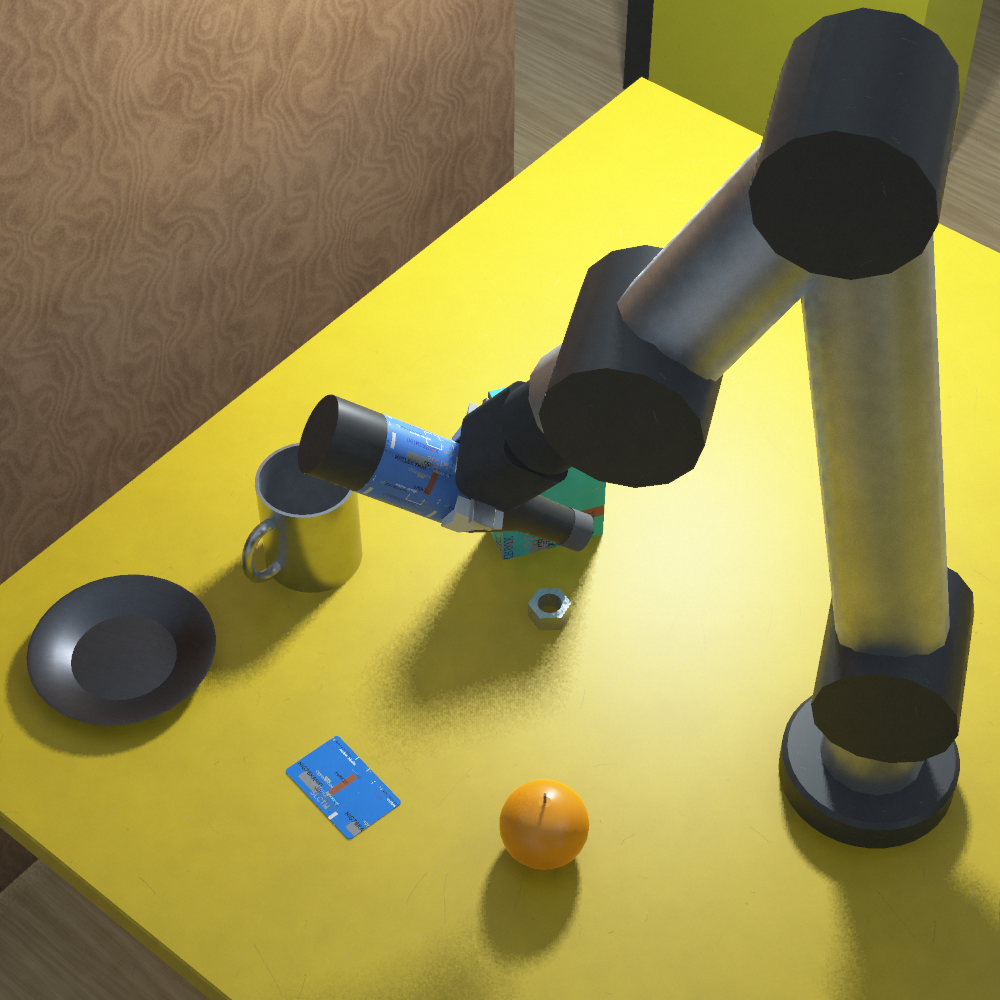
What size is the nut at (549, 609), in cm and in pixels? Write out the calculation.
Real size: about 3.6 cm
Edges: (528, 609), (570, 609)
Size in pixels = 570 - 528 = 42 px
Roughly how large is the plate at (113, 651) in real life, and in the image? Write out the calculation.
Real size: about 15.7 cm
Edges: (31, 679), (211, 619)
Size in pixels = sqrt((211 - 31)^2 + (679 - 619)^2) = 190 px
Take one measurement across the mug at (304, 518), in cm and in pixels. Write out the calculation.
Real size: about 9.0 cm
Edges: (258, 510), (360, 528)
Size in pixels = sqrt((360 - 258)^2 + (528 - 510)^2) = 104 px
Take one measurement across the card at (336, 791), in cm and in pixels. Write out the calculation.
Real size: about 5.3 cm
Edges: (319, 808), (366, 765)
Size in pixels = sqrt((366 - 319)^2 + (808 - 765)^2) = 64 px
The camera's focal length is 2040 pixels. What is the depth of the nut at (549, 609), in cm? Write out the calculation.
Depth = focal length * real size / size in pixels = 2040 * 3.6 / 42 = 174.9 cm
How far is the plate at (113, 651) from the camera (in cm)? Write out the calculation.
Depth = focal length * real size / size in pixels = 2040 * 15.7 / 190 = 168.6 cm
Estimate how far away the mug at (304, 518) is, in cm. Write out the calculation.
Depth = focal length * real size / size in pixels = 2040 * 9.0 / 104 = 176.5 cm
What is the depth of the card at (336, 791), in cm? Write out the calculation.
Depth = focal length * real size / size in pixels = 2040 * 5.3 / 64 = 168.9 cm
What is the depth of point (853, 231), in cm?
116.3
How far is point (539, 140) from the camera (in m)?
3.312
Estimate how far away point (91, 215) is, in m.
1.932
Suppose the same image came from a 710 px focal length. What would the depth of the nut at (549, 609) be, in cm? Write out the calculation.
Depth = focal length * real size / size in pixels = 710 * 3.6 / 42 = 60.9 cm
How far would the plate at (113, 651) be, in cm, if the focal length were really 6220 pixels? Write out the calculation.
Depth = focal length * real size / size in pixels = 6220 * 15.7 / 190 = 514.0 cm
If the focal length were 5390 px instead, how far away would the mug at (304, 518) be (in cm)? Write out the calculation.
Depth = focal length * real size / size in pixels = 5390 * 9.0 / 104 = 466.4 cm
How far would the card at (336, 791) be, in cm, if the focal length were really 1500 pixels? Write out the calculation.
Depth = focal length * real size / size in pixels = 1500 * 5.3 / 64 = 124.2 cm
